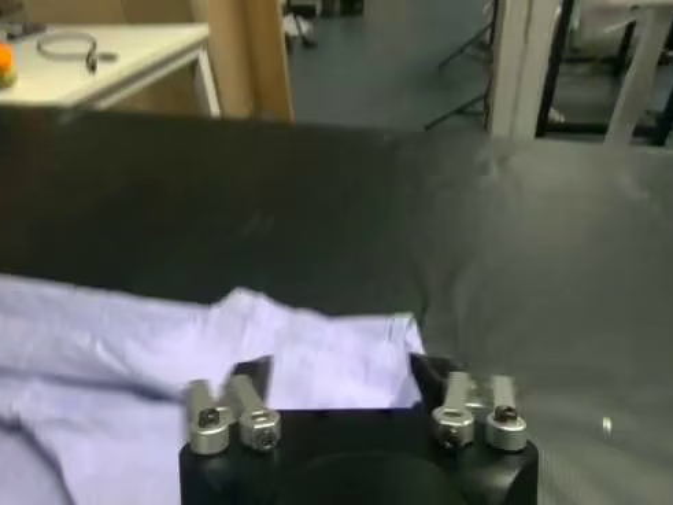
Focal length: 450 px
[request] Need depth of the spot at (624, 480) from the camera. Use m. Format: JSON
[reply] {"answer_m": 0.24}
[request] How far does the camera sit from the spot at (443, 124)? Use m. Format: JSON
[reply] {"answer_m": 2.47}
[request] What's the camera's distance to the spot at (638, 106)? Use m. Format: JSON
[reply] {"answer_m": 1.26}
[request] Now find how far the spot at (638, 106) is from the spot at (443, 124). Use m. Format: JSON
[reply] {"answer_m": 1.27}
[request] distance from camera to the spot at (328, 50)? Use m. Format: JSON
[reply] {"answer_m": 3.79}
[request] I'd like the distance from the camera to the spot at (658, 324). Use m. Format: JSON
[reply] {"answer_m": 0.32}
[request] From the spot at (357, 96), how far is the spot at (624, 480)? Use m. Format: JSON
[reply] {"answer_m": 2.89}
